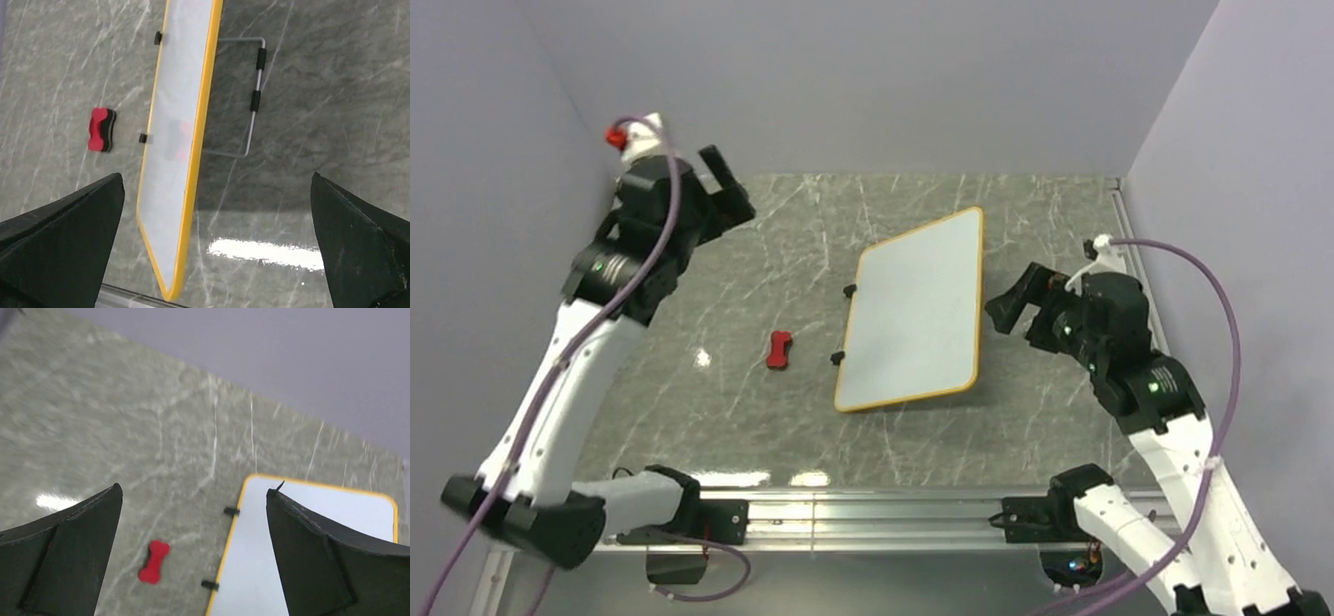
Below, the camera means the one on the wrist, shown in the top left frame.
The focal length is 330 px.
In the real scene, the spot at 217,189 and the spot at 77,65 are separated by 15.1in, point to point.
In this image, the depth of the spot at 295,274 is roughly 14.3in.
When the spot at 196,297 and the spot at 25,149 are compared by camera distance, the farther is the spot at 25,149.
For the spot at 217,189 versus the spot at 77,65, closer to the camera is the spot at 217,189.
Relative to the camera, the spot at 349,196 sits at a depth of 4.3in.
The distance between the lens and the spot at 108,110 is 21.3in.
